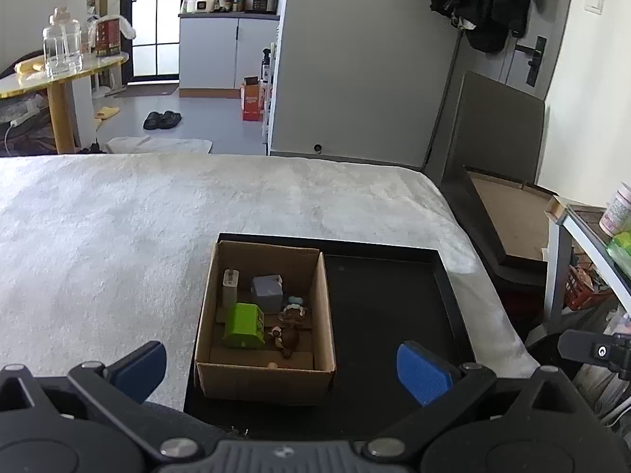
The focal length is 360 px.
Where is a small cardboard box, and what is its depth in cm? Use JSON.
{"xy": [225, 372], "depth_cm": 33.3}
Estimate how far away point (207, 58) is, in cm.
233.3
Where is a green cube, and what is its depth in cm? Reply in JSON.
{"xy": [243, 329], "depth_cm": 41.0}
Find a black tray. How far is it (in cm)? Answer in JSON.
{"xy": [388, 295], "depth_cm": 54.1}
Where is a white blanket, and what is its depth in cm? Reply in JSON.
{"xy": [43, 263], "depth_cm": 52.2}
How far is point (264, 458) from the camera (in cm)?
5.4
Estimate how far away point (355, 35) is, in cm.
135.4
